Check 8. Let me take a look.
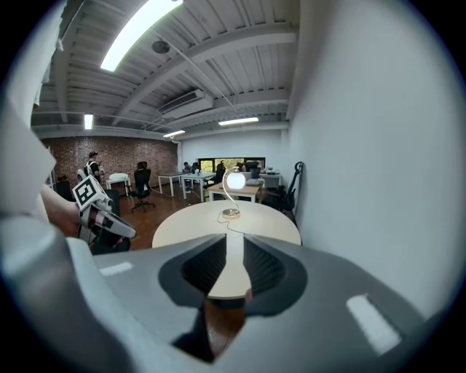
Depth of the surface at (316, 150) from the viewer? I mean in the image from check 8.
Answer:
1.09 m
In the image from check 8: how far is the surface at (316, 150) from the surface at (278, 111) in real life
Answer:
3.23 m
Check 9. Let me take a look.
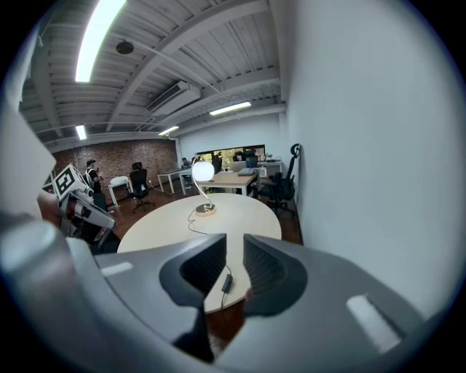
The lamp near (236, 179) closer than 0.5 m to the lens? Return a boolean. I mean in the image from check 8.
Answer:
false
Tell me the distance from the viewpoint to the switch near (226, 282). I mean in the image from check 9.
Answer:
0.27 m
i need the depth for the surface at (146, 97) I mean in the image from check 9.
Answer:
1.98 m
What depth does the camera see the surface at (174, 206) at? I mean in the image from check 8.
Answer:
2.90 m
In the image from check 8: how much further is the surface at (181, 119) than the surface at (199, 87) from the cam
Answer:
1.13 m
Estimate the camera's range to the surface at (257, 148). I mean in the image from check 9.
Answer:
4.15 m
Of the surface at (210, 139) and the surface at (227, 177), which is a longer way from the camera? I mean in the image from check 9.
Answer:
the surface at (210, 139)
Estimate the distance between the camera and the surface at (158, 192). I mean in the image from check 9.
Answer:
4.01 m
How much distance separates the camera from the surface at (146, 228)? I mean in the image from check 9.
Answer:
0.58 m
